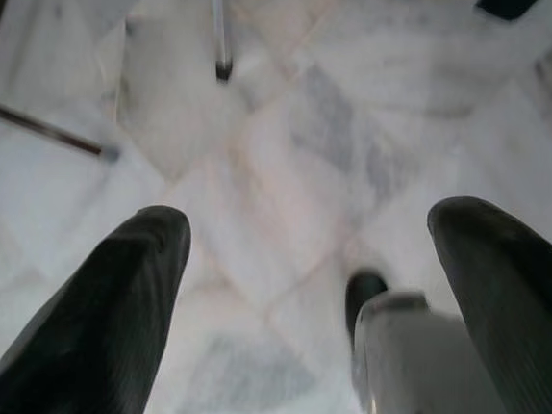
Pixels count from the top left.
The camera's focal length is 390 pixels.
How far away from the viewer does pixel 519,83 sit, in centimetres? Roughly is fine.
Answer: 61 cm from the camera.
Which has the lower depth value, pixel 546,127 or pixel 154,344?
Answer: Pixel 154,344, it seems.
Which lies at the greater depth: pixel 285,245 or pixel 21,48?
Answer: Pixel 21,48 is further.
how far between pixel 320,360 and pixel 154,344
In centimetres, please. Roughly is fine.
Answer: I get 57 cm.
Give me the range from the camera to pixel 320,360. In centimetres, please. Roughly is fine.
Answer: Depth: 60 cm.
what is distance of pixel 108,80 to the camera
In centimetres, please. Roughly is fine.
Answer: That's 72 cm.
